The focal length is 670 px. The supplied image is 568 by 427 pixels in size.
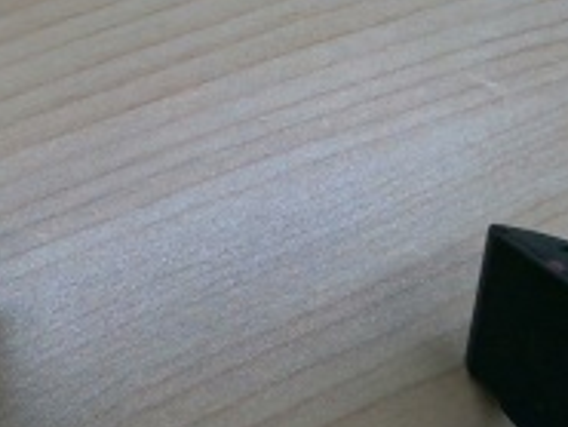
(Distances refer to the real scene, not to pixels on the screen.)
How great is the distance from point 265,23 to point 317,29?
0.011 m

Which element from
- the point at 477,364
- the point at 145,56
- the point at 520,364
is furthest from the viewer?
the point at 145,56

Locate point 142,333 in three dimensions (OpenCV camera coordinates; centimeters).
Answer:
(-2.3, 2.0, 10.6)

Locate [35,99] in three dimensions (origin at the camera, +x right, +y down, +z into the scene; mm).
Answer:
(-48, -22, 123)

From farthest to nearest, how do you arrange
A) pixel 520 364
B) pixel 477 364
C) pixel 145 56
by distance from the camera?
pixel 145 56 > pixel 477 364 > pixel 520 364

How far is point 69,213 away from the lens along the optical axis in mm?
113

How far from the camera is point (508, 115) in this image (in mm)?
140

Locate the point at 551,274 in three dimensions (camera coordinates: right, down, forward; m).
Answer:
(0.030, 0.007, 0.084)

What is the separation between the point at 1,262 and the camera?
0.107 m

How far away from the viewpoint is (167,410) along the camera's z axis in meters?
0.102

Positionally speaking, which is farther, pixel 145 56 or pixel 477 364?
pixel 145 56

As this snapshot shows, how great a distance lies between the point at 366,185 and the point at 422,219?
0.011m

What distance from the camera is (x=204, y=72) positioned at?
0.133 metres

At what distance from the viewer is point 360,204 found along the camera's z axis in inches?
4.92

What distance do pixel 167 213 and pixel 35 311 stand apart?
29 millimetres

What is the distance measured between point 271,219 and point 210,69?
35 mm

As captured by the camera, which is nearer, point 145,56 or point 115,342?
point 115,342

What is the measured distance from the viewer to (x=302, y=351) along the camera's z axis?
0.362ft

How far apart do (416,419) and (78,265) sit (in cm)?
6.0

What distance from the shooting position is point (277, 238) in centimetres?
11.9

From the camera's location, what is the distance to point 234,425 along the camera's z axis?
10.3cm

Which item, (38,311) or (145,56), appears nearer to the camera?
(38,311)

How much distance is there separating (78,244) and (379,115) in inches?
2.48
